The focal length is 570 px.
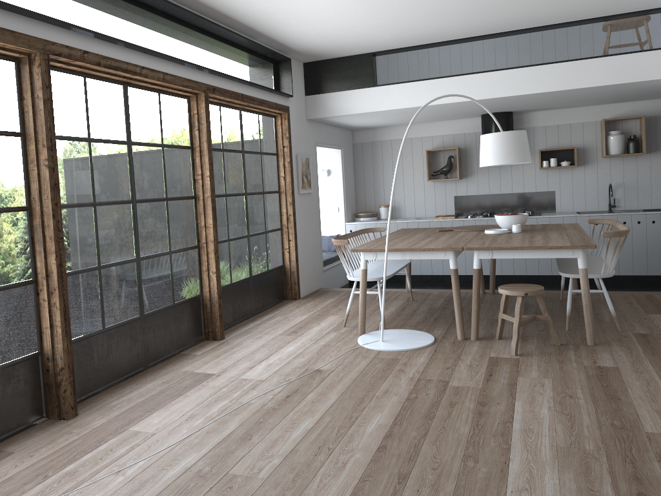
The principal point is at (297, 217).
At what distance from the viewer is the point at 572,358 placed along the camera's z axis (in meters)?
3.95

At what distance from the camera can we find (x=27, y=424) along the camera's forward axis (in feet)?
10.8

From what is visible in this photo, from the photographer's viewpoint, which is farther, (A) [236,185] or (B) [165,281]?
(A) [236,185]

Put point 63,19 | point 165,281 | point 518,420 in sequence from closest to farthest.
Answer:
point 518,420 → point 63,19 → point 165,281

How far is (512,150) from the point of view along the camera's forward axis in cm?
500

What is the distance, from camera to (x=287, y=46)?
6203 millimetres

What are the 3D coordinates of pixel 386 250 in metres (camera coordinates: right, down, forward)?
(0.73, 0.27, 4.62)

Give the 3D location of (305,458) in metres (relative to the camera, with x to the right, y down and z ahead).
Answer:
(0.04, 1.15, 2.72)

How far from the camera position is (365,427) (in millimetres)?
3030

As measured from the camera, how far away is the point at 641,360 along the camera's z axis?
3.82 metres

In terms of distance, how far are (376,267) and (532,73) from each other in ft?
8.77

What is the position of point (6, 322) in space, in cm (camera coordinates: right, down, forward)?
(-163, 59, 320)

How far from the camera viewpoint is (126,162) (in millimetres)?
4185

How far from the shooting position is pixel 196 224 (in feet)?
16.4

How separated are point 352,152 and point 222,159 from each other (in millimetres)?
3738

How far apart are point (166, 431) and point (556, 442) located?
2011 millimetres

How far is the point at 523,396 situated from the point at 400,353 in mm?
1130

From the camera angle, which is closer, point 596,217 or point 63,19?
point 63,19

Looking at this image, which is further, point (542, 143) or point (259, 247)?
point (542, 143)

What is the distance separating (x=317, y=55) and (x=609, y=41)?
309 cm

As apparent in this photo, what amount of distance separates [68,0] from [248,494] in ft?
10.3

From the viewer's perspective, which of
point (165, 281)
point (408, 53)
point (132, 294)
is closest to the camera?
point (132, 294)

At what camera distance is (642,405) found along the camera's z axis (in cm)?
309
